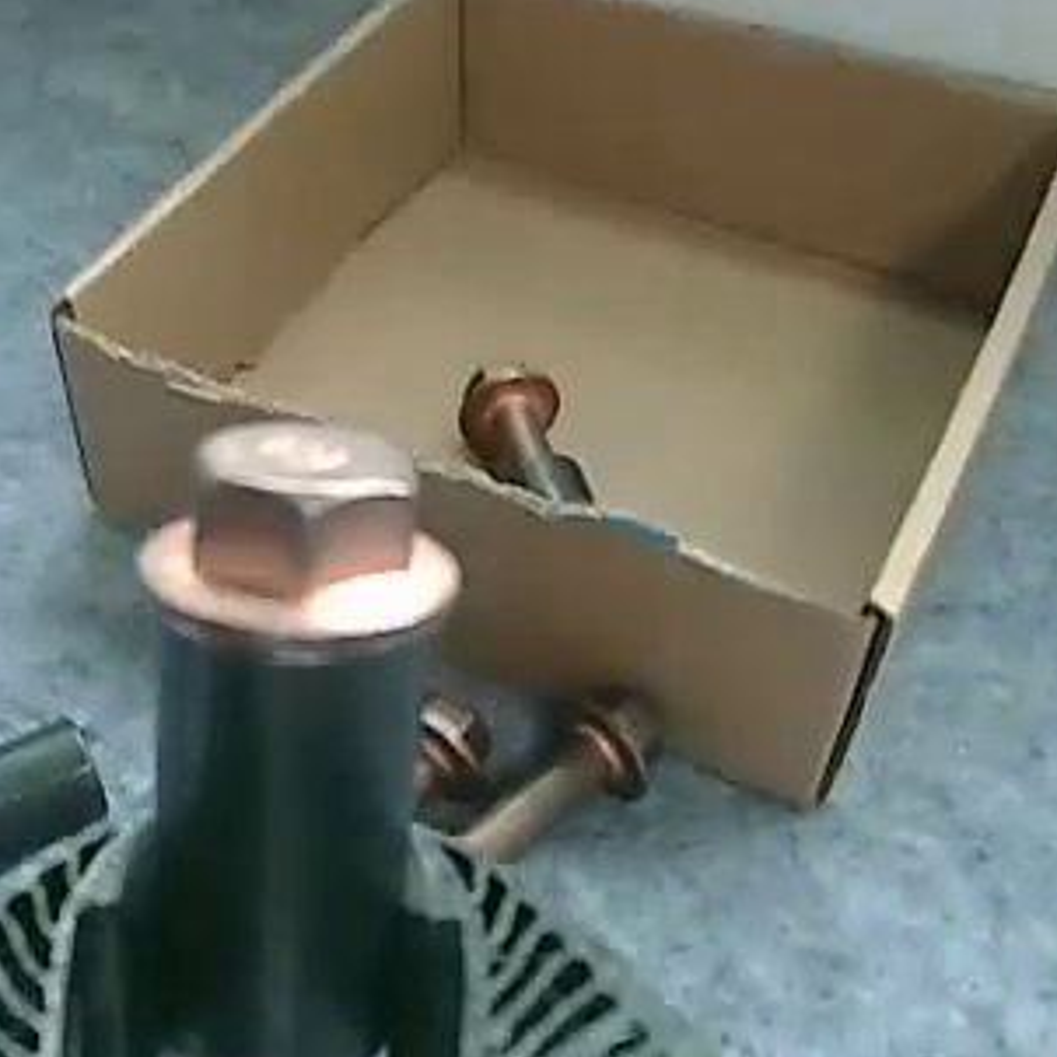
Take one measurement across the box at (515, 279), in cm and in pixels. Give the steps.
True span ≈ 15.2 cm
Edges: (218, 155), (963, 467)
Span in the image = √((963 - 218)² + (467 - 155)²) = 808 px
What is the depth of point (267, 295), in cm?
34.1
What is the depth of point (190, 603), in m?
0.099
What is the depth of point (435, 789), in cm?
26.3
